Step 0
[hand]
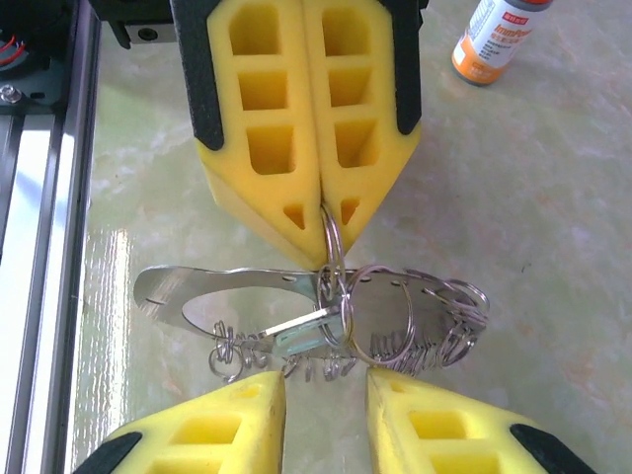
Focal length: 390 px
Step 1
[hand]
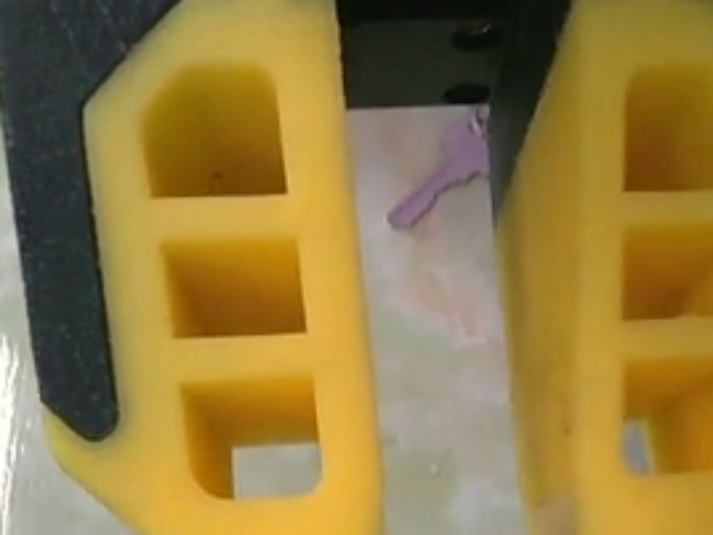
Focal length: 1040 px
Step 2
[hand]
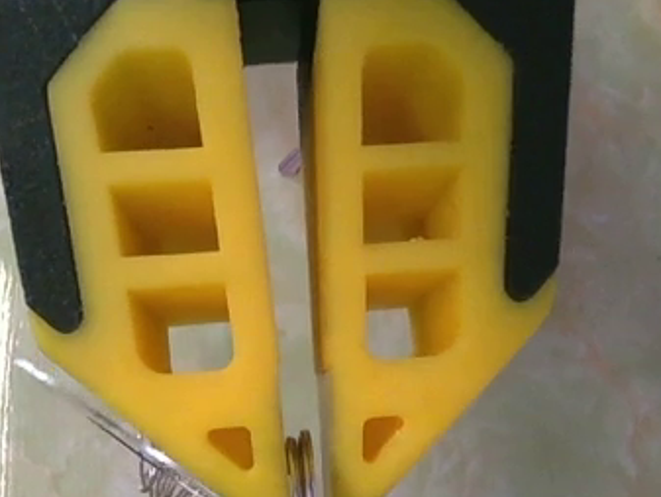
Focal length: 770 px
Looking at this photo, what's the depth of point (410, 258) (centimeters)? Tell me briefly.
Roughly 8.4 cm.
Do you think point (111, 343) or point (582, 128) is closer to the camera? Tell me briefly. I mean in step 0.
Going with point (111, 343).
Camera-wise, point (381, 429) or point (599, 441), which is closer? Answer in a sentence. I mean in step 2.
It looks like point (381, 429) is nearer.
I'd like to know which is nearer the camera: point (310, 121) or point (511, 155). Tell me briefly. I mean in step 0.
Closer: point (310, 121)
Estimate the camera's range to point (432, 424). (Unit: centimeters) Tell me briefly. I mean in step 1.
Close to 29.8 cm.
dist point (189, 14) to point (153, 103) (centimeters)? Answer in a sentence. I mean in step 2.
The distance is about 1.2 cm.
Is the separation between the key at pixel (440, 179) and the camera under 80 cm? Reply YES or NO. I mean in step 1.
YES
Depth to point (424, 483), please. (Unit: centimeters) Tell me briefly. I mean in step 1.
28.9 cm from the camera.
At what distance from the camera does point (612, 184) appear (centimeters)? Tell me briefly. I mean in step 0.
35.8 cm from the camera.
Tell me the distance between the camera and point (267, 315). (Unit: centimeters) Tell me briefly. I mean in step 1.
Maybe 9.4 cm.
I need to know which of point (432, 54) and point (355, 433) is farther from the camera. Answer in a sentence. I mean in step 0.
My answer is point (432, 54).
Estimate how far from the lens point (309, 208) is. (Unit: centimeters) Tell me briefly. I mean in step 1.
Looks like 8.2 cm.
